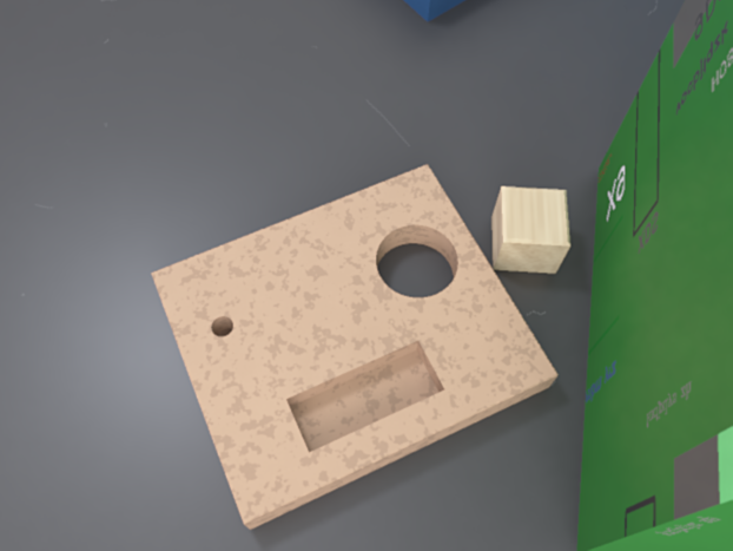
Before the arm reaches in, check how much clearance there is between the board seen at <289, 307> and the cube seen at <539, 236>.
~0.005 metres
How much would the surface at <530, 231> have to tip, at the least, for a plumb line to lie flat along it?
~90 deg
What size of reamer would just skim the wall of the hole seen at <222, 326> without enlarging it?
~0.008 metres
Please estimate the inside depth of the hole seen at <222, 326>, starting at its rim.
~0.012 metres
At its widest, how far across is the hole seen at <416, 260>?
~0.031 metres
